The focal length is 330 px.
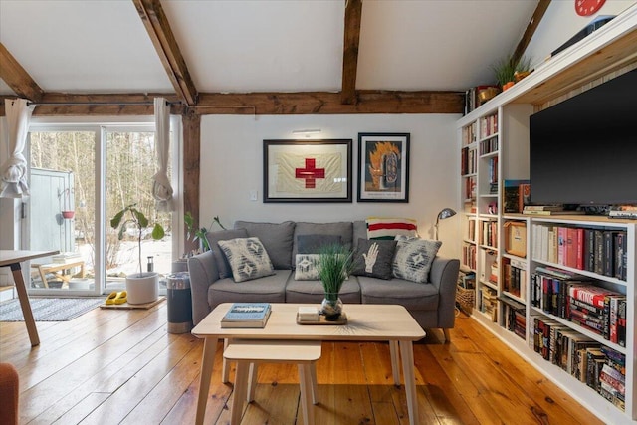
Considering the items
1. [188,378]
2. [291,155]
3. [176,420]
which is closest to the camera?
[176,420]

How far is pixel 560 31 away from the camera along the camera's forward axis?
258 centimetres

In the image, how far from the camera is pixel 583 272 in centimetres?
187

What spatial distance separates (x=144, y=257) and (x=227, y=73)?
2324mm

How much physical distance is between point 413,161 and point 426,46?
1142mm

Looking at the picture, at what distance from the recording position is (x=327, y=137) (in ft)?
12.0

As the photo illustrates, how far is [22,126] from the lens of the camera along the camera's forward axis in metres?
3.62

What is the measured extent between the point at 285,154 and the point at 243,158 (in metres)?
0.48

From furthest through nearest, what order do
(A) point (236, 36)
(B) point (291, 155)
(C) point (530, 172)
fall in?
(B) point (291, 155)
(A) point (236, 36)
(C) point (530, 172)

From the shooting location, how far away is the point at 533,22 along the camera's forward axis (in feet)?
9.35

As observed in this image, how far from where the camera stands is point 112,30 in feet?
10.2

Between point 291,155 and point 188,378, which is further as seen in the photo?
point 291,155

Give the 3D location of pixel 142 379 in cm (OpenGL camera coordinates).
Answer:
(-110, -105, -205)

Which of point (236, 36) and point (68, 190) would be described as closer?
point (236, 36)

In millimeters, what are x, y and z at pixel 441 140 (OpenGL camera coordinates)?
(1360, 793, -3635)

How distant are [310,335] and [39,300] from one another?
3719 millimetres

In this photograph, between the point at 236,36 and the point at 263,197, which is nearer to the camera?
the point at 236,36

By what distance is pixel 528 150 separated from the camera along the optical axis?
9.00ft

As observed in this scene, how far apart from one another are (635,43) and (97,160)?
4750mm

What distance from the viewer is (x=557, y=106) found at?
2201 mm

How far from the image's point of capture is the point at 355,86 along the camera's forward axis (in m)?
3.52

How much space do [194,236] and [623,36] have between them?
3748mm

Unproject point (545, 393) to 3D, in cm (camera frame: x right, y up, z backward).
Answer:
(135, -107, -194)
